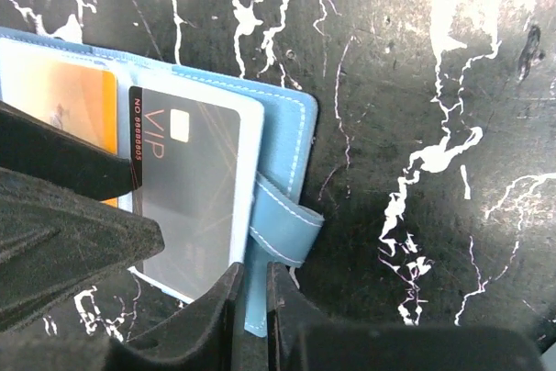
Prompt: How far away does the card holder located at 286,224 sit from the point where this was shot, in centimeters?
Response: Its depth is about 15 cm.

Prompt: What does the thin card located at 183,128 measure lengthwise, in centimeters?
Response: Maybe 8 cm.

